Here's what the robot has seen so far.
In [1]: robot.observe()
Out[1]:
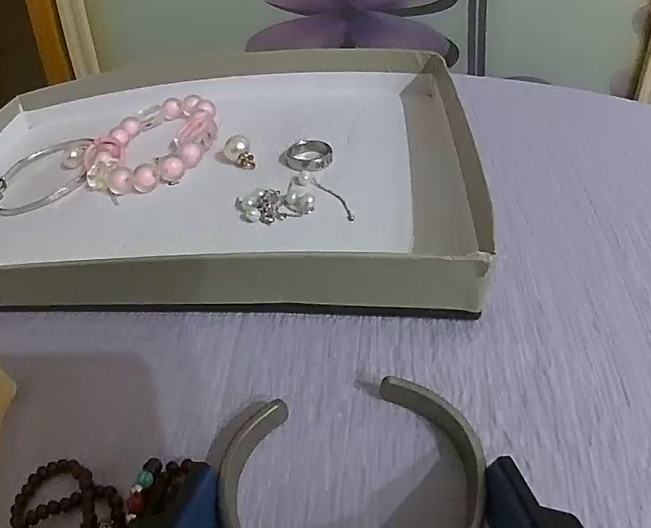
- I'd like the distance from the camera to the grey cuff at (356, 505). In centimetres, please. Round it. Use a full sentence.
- The distance between the lens and the grey cuff at (356, 505) is 11 centimeters.
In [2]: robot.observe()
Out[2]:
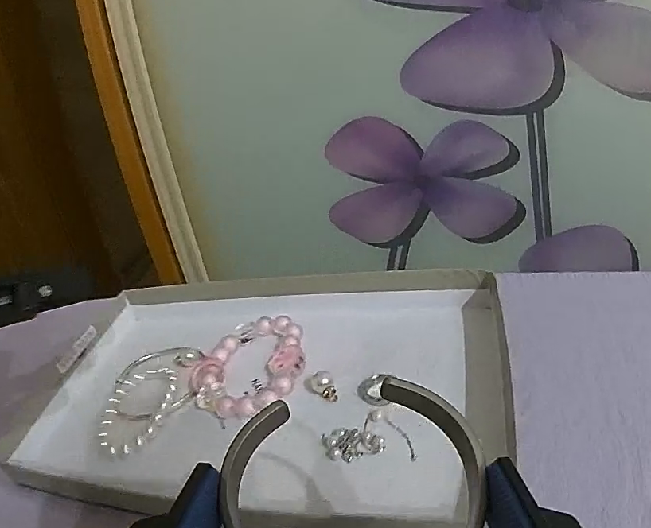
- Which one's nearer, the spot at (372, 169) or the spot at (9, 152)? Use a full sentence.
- Of the spot at (372, 169) and the spot at (9, 152), the lower depth value goes to the spot at (372, 169).
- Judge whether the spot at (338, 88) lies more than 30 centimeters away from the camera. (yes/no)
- Yes
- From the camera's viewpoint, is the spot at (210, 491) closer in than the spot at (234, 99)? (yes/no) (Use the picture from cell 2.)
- Yes
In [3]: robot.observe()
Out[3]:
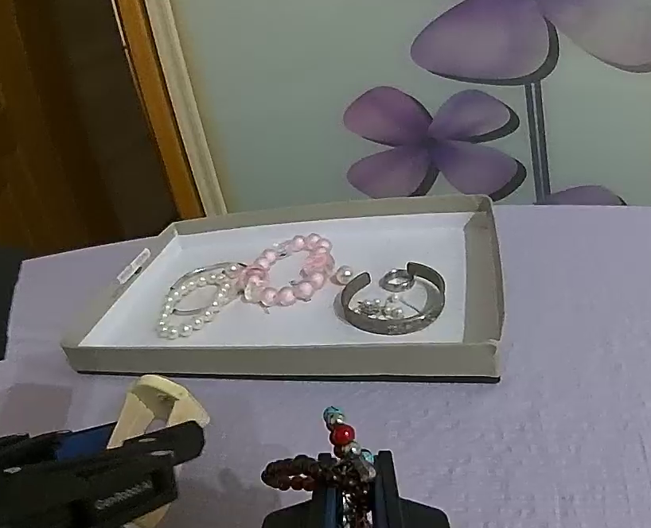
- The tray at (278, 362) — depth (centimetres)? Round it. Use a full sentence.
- Measured from the camera, the tray at (278, 362) is 27 centimeters away.
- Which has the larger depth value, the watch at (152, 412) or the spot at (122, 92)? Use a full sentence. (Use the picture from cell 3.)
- From the camera's viewpoint, the farther of the watch at (152, 412) and the spot at (122, 92) is the spot at (122, 92).
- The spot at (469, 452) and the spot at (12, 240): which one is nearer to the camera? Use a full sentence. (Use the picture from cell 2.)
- Between the spot at (469, 452) and the spot at (12, 240), the one closer to the camera is the spot at (469, 452).
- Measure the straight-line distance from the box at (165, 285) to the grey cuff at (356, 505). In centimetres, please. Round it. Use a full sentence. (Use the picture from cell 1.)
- The estimated distance from the grey cuff at (356, 505) to the box at (165, 285) is 9 centimeters.
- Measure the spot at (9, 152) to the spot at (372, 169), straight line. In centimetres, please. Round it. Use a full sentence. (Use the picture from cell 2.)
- A straight line from the spot at (9, 152) to the spot at (372, 169) would be 143 centimeters long.
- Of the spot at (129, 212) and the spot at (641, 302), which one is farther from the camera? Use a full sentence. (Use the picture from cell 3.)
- In terms of distance to the camera, between the spot at (641, 302) and the spot at (129, 212) the larger belongs to the spot at (129, 212).
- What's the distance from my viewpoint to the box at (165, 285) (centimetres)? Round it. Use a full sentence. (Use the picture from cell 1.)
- The z-distance from the camera to the box at (165, 285) is 15 centimeters.
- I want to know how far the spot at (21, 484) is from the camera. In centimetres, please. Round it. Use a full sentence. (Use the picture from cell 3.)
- By my estimate, the spot at (21, 484) is 11 centimeters from the camera.
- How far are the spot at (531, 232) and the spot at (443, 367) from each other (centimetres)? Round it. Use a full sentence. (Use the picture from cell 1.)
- Measured point to point, the spot at (531, 232) and the spot at (443, 367) are 8 centimeters apart.
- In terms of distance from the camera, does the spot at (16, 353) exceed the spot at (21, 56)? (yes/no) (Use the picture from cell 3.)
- No
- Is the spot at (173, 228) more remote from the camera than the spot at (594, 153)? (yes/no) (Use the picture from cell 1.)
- No
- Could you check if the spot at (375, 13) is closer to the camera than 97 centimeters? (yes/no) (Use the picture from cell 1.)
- Yes
